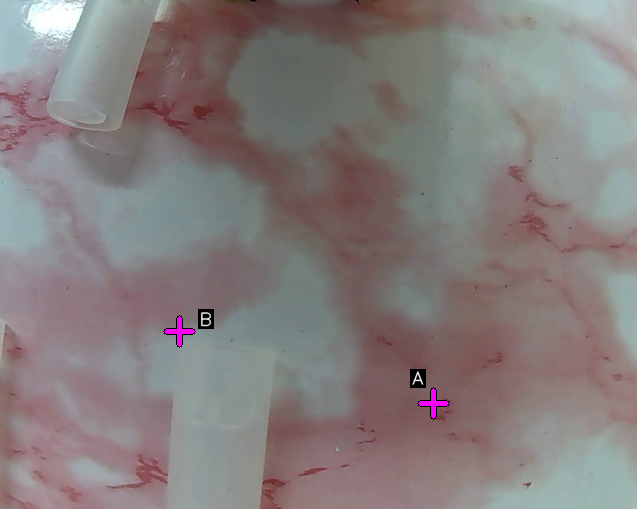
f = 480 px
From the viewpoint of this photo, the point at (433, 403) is 7.9 centimetres away.
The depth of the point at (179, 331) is 7.9 centimetres.
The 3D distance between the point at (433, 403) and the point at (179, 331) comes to 4.5 centimetres.
